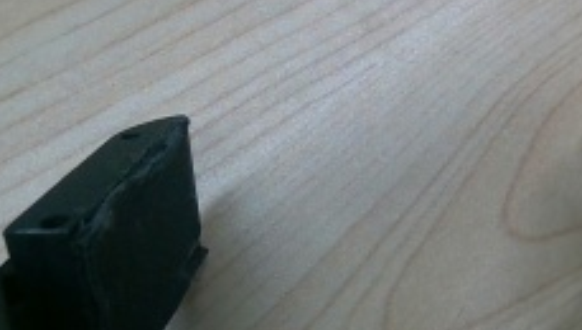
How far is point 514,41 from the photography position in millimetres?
114

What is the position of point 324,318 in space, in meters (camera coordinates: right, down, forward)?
(0.006, 0.027, 0.095)

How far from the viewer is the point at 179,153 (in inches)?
3.30

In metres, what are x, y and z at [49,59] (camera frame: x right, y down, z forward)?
(-0.051, -0.023, 0.125)

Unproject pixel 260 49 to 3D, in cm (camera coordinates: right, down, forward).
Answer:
(-0.6, -2.5, 12.0)

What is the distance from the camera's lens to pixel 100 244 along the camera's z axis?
0.065 meters

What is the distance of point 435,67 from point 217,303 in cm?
6.4

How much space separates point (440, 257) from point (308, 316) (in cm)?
2.6

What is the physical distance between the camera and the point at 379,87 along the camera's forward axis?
0.371 ft

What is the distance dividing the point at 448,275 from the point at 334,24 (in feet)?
0.196

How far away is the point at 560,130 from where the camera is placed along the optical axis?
0.104 metres

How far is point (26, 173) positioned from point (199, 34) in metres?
0.044

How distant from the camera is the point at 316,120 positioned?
112 millimetres

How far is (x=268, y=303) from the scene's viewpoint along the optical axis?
9.8 centimetres

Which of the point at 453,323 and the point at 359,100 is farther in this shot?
the point at 359,100

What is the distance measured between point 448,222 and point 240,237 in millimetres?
38

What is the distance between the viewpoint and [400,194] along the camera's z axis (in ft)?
0.338

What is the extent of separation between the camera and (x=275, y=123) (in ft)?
0.368

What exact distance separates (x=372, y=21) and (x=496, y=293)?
0.208 feet
